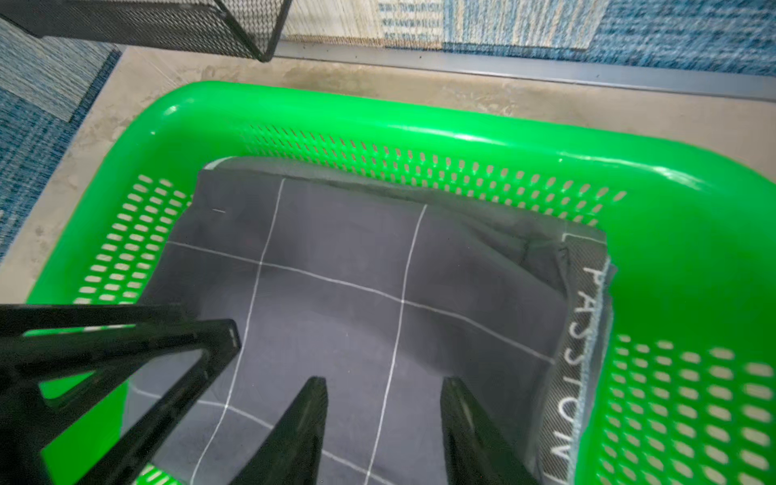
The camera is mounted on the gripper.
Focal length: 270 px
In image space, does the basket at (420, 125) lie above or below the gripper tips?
The basket at (420, 125) appears above the gripper tips in the photo.
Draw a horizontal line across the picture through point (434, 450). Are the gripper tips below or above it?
The gripper tips appear above point (434, 450) in the picture.
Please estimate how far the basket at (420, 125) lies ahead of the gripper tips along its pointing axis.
About 89 millimetres.
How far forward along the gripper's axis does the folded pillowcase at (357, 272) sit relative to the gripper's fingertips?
Roughly 75 millimetres ahead of the tips.
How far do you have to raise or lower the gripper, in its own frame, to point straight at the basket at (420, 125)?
Shift 74 millimetres up.
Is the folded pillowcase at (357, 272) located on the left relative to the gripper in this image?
yes
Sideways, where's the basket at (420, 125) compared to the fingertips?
Around 18 millimetres to the right.
